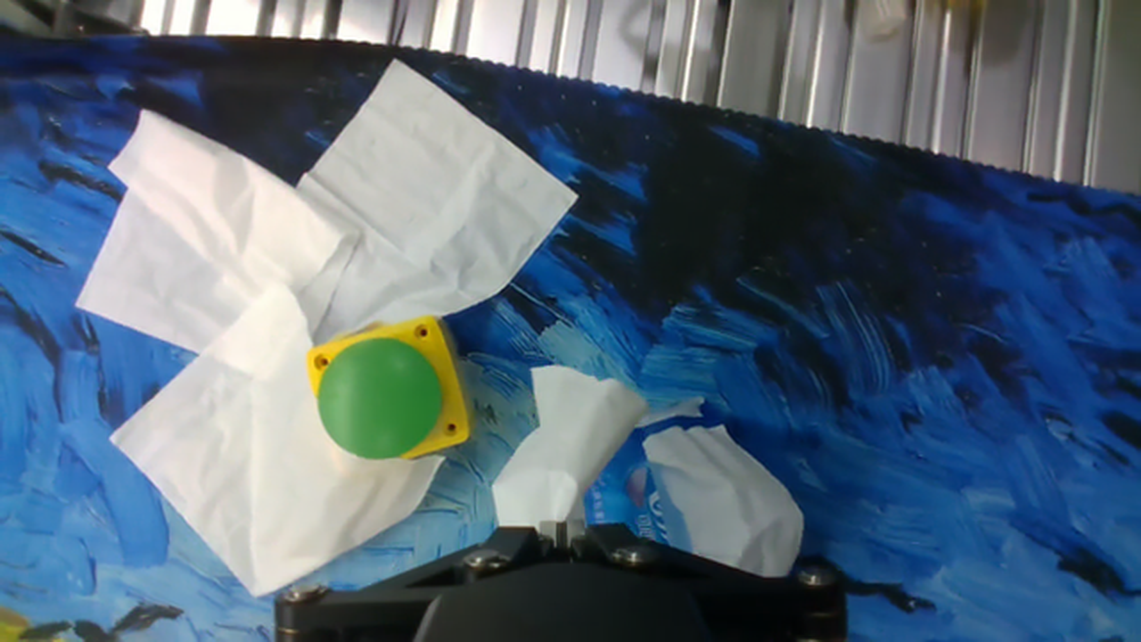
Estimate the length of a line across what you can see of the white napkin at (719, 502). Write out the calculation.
True size: about 5.2 cm
Edge pixels: (688, 535), (759, 462)
Size in the image = sqrt((759 - 688)^2 + (535 - 462)^2) = 102 px
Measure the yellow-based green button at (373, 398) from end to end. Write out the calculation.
True size: about 5.9 cm
Edge pixels: (318, 398), (441, 398)
Size in the image = 441 - 318 = 123 px
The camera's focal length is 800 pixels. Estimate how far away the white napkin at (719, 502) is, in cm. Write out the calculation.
Distance = focal length * true size / size in the image = 800 * 5.2 / 102 = 40.8 cm
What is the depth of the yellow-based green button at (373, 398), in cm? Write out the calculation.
Distance = focal length * true size / size in the image = 800 * 5.9 / 123 = 38.4 cm
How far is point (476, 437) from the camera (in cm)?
47.3
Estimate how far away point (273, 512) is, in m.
0.450
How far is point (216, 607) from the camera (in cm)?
46.1
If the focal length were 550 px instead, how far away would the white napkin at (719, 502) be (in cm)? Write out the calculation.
Distance = focal length * true size / size in the image = 550 * 5.2 / 102 = 28.0 cm
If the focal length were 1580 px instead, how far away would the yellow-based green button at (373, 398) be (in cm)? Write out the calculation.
Distance = focal length * true size / size in the image = 1580 * 5.9 / 123 = 75.8 cm
